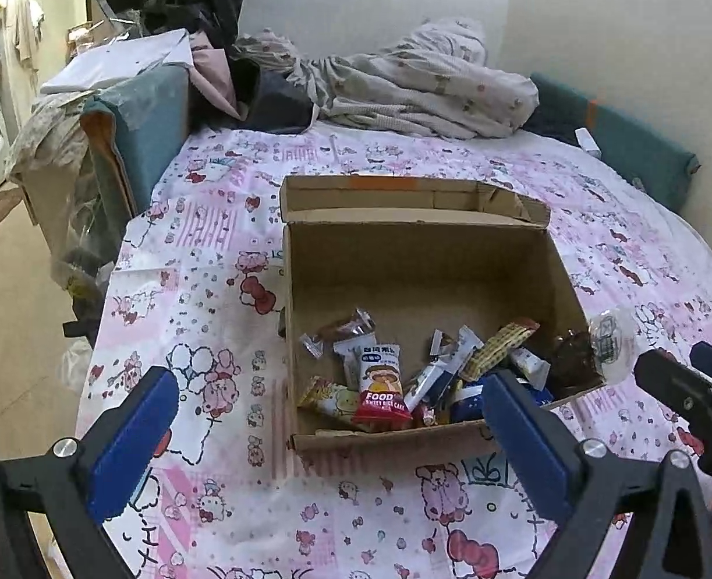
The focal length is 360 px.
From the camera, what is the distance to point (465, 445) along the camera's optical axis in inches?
12.43

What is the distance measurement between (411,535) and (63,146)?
0.891m

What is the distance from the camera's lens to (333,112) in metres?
1.014

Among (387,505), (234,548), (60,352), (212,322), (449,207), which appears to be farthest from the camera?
(60,352)

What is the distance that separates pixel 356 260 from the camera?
363 millimetres

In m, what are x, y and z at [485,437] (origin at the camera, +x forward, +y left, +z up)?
(0.322, -0.131, -0.148)

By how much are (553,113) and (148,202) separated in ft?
4.826

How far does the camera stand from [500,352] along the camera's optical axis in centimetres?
33.1

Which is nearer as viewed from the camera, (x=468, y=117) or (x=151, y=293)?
(x=151, y=293)

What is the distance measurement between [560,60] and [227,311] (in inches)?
66.83

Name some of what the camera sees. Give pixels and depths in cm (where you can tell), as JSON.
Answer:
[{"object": "red rice cake pack", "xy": [381, 395], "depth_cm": 27.2}, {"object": "teal chair", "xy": [141, 138], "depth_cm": 46.3}, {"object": "teal headboard cushion", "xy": [636, 144]}, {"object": "open cardboard box", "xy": [420, 267], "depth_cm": 38.8}, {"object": "clear wrapper", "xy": [612, 343]}, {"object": "crumpled blanket", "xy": [420, 80], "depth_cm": 95.4}]

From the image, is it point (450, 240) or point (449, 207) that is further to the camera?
point (449, 207)

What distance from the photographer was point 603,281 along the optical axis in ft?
1.630

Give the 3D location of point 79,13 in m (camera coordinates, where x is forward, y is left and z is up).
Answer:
(1.838, 2.594, 2.608)

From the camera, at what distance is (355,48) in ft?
4.637

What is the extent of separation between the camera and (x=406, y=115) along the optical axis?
97.4cm

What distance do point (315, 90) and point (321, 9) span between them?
2.032 ft

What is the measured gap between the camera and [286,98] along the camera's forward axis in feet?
2.893
